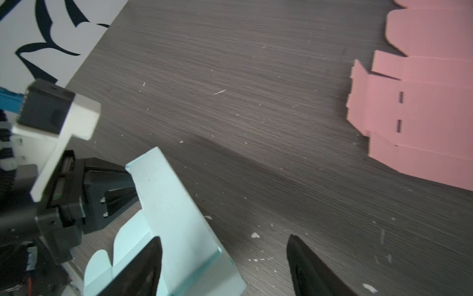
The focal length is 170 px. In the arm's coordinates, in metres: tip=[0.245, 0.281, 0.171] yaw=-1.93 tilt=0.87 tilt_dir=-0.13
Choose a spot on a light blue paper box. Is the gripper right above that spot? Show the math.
Light blue paper box: at (199, 271)
Spot straight below the gripper: (253, 228)
Error right in the image ~ -0.020 m
Error up in the image ~ -0.016 m
Image right, in the arm's axes = (cos(yaw), sin(yaw)) = (cos(-1.93), sin(-1.93)) = (-0.352, -0.936)
Image up, in the arm's axes = (-sin(yaw), cos(yaw)) = (0.936, -0.352)
Move = error right * image right + error up * image up = -0.020 * (-0.352, -0.936) + (-0.016) * (0.936, -0.352) = (-0.008, 0.024) m
Target = tip + move = (0.245, 0.281) + (-0.008, 0.024) = (0.237, 0.305) m
Length of the move = sqrt((-0.008)**2 + 0.024**2) = 0.025 m
Lined up (within 0.02 m)? 0.025 >= 0.02, so no
